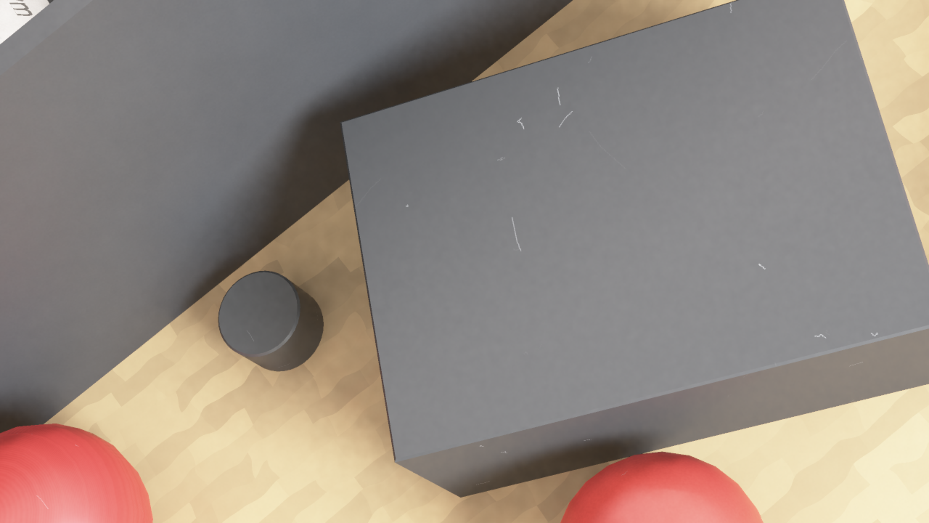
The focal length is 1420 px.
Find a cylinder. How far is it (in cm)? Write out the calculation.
Location: (271, 321)
Endpoints: (225, 293), (316, 348)
Apparent size = √((316 - 225)² + (348 - 293)²) = 106 px
True size ≈ 4.0 cm
Distance from the camera = focal length × true size / apparent size = 1420 × 4.0 / 106 = 53.6 cm
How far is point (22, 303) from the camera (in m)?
0.499
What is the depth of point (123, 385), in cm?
56.2
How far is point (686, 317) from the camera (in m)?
0.429
